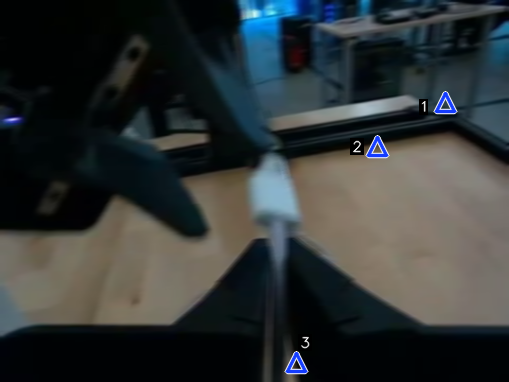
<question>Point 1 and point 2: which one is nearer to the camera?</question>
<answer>point 2</answer>
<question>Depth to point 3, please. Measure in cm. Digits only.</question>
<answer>8.0</answer>
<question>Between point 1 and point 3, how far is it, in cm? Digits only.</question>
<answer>337.7</answer>
